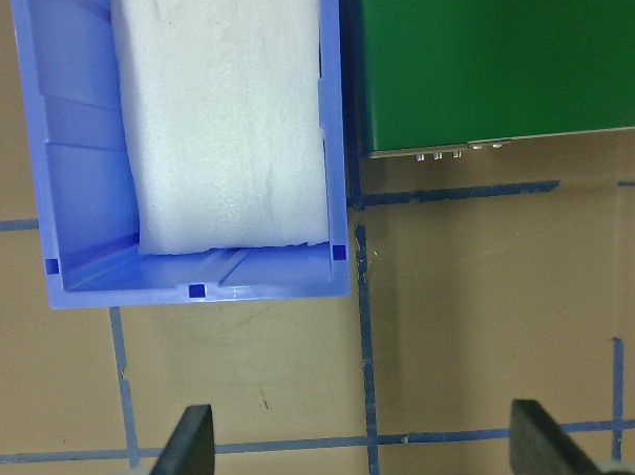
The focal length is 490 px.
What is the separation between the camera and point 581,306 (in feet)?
1.507

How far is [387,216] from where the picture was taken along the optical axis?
1.482 feet

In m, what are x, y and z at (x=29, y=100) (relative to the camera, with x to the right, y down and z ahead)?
(-0.185, -0.088, 0.313)

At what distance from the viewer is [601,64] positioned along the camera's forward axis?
14.04 inches

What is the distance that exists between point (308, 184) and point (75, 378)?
30.5cm

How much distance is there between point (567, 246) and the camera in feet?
1.481

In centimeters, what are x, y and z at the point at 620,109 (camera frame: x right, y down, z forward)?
(22.5, -9.5, 36.0)

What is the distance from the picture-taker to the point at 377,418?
0.480 metres

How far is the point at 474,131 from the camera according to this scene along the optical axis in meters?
0.365

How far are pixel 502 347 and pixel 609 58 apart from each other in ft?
0.870

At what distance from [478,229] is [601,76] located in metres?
0.158

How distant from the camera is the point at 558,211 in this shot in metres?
0.447

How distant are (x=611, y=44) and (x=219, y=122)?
305 mm

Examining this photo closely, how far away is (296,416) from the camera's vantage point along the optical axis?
482 millimetres

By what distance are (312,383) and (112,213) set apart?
24.3 cm

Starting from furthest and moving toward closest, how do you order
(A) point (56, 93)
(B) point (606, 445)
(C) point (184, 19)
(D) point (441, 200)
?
(B) point (606, 445), (D) point (441, 200), (C) point (184, 19), (A) point (56, 93)

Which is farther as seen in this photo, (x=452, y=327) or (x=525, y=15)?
(x=452, y=327)

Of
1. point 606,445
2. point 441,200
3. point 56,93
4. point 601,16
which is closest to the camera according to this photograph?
point 56,93

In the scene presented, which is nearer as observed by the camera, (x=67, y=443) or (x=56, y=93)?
(x=56, y=93)

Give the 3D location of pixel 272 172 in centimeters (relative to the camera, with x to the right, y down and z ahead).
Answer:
(-3.8, -5.5, 41.2)

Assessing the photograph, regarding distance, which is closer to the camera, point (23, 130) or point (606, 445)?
point (23, 130)

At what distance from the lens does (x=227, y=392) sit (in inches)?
18.92

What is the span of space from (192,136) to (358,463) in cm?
35.4
